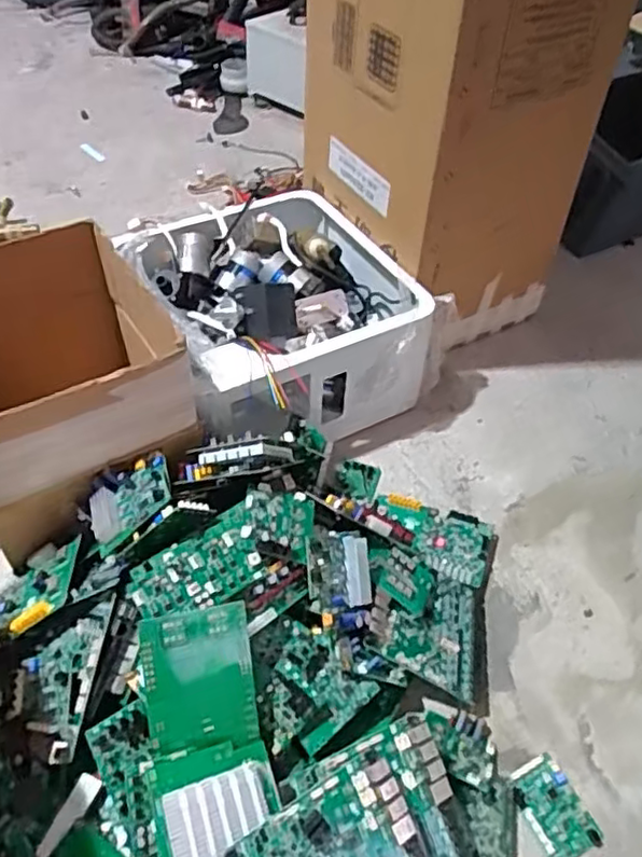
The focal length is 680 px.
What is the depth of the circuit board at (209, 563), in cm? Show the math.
Opposite edges: (131, 571), (308, 566)
Real span ≈ 18.3 cm
Apparent span = √((308 - 131)² + (571 - 566)²) = 177 px
Distance = focal length × real span / apparent span = 680 × 18.3 / 177 = 70.3 cm
